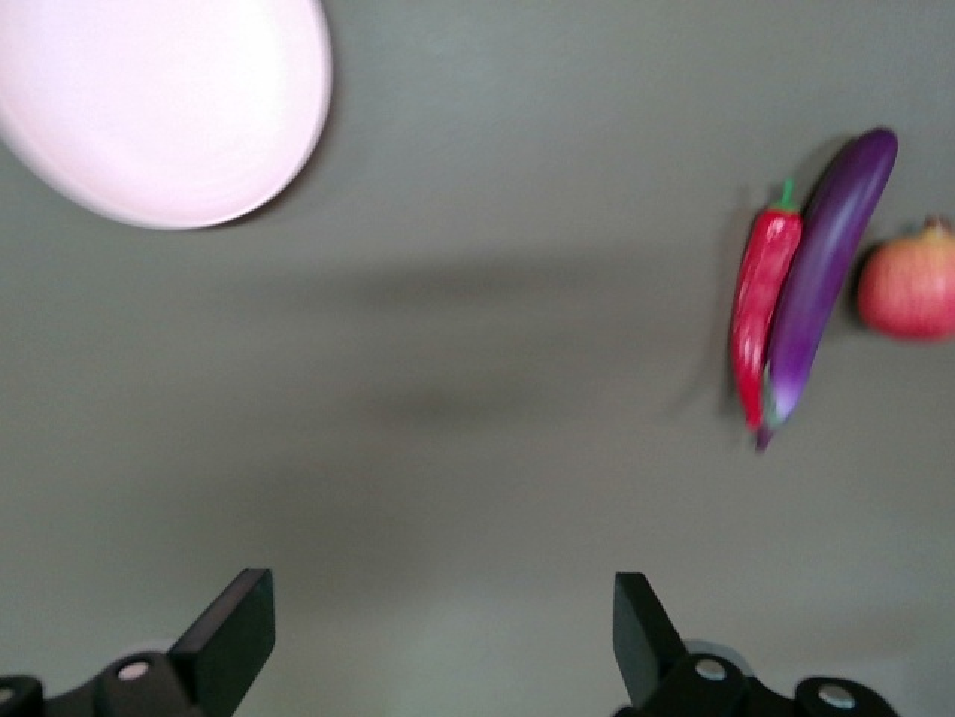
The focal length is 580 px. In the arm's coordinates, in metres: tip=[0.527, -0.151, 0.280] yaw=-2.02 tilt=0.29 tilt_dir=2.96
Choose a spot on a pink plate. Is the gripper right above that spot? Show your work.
Pink plate: pixel (151, 105)
Spot straight below the gripper: (436, 313)
Offset right in the picture ~ -0.171 m
Offset up in the picture ~ 0.142 m
Picture right, in the arm's axes = (cos(yaw), sin(yaw)) = (cos(-2.02), sin(-2.02)) = (-0.434, -0.901)
Picture up, in the arm's axes = (-sin(yaw), cos(yaw)) = (0.901, -0.434)
Move = offset right * picture right + offset up * picture up = -0.171 * (-0.434, -0.901) + 0.142 * (0.901, -0.434) = (0.202, 0.092) m
Target = tip + move = (0.527, -0.151) + (0.202, 0.092) = (0.729, -0.059) m
Length of the move = sqrt(0.202**2 + 0.092**2) = 0.222 m
Lined up (within 0.02 m)? 0.222 >= 0.02, so no
